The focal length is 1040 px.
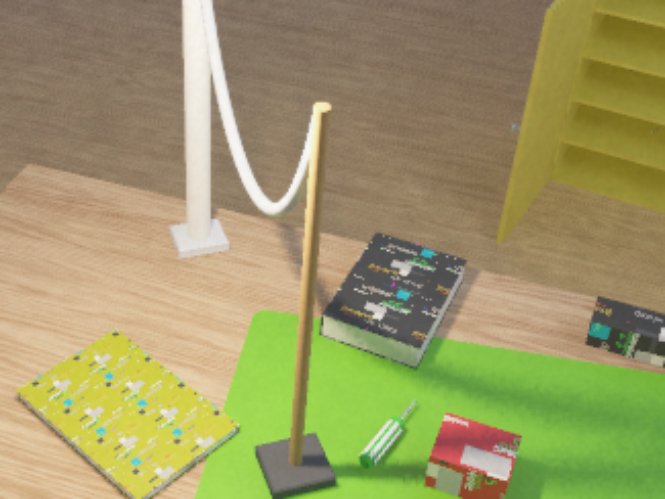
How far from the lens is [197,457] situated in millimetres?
1031

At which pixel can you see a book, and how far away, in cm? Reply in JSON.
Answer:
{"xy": [393, 299], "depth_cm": 120.6}

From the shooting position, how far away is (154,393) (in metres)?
1.09

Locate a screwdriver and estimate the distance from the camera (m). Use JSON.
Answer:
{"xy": [383, 440], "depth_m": 1.059}

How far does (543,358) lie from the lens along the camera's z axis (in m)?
1.20

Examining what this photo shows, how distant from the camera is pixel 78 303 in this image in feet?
3.97

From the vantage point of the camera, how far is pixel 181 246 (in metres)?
1.28

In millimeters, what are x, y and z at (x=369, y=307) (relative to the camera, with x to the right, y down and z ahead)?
(41, 66, 1192)

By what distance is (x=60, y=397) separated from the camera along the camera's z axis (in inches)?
42.36

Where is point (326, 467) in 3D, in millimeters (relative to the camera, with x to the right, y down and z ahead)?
(-7, 215, 1030)

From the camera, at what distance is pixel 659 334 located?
3.890 feet

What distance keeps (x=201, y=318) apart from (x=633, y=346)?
19.38 inches

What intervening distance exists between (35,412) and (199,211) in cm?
32.5

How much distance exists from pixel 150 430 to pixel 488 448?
1.108ft

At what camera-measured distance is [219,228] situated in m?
1.31
